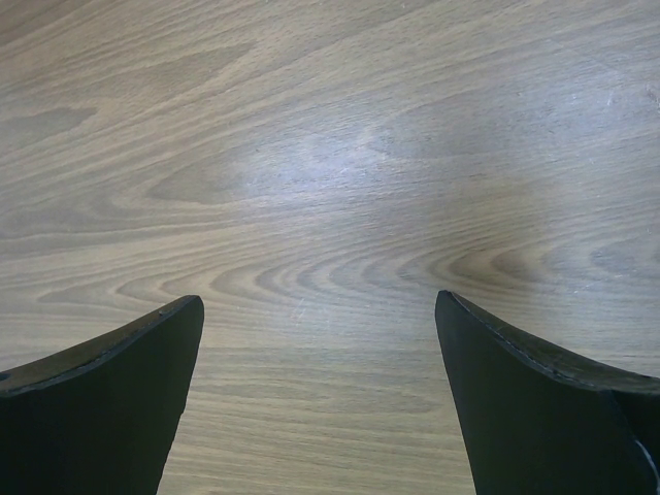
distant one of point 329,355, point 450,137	point 329,355
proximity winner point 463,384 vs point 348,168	point 463,384
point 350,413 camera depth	10 inches
